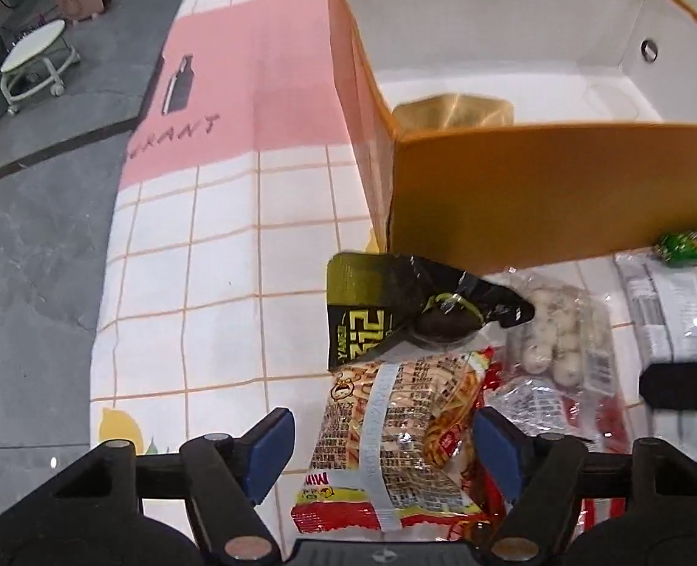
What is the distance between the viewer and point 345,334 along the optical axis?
0.653ft

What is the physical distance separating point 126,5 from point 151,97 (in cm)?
159.8

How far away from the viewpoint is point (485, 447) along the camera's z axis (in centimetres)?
12.1

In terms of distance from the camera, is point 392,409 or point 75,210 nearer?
point 392,409

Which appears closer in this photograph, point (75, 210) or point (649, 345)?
point (649, 345)

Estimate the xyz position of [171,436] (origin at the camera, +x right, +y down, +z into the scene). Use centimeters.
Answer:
(-9.6, 8.0, 21.9)

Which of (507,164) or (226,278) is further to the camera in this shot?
(226,278)

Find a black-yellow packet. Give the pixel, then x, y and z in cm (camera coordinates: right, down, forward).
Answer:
(374, 303), at (1.1, 0.9, 19.4)

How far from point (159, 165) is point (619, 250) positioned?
1.092 feet

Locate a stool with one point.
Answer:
[37, 55]

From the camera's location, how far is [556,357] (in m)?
0.186

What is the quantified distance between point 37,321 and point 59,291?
75 mm

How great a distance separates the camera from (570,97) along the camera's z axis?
33.6 centimetres

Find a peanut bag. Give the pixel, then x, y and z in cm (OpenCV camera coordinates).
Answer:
(399, 438), at (1.8, 5.7, 15.9)

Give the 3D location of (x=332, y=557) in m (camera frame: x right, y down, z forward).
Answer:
(-0.003, 0.039, 0.057)

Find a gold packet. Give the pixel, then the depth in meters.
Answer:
(455,112), 0.286 meters

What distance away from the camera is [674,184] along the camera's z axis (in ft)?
0.645

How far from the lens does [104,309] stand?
26.3 cm

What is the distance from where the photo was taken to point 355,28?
203mm

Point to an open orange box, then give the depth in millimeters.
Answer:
(575, 188), 192 millimeters

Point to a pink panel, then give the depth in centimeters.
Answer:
(254, 79), 36.2 centimeters

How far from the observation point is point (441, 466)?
0.156 m

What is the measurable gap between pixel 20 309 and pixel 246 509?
93.6 centimetres
